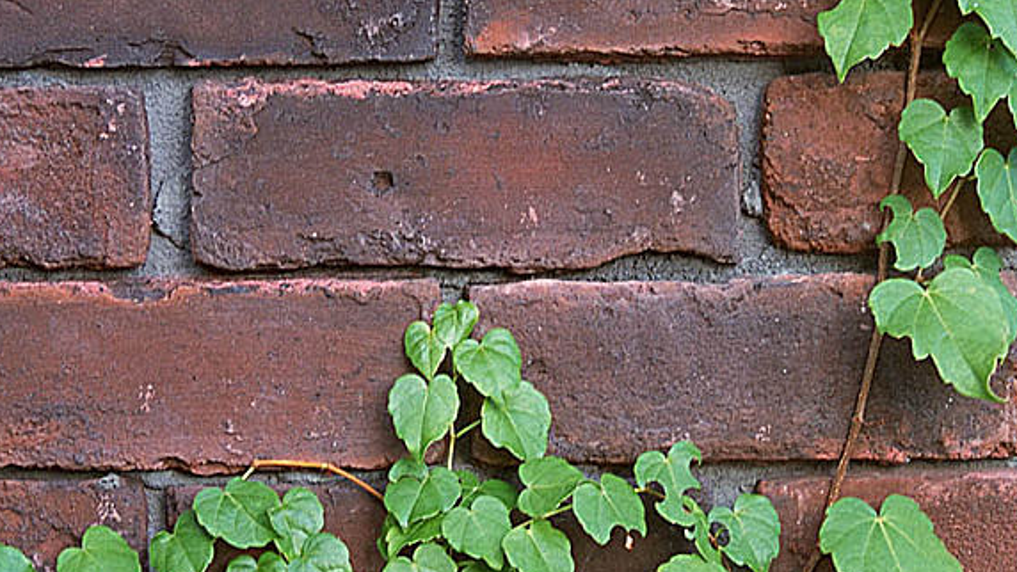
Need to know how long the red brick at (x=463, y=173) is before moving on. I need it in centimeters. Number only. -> 20.7
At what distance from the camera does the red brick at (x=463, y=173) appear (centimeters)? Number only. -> 89.0
